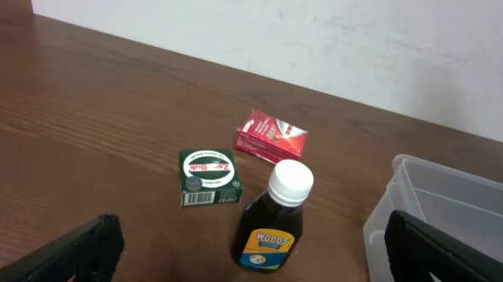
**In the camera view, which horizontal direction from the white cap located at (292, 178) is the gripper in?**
left

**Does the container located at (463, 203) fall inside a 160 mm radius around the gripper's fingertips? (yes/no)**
No.

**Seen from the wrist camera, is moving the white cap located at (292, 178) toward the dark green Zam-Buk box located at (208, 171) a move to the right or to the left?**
left

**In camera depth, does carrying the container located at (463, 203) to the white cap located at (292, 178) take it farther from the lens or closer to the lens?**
closer

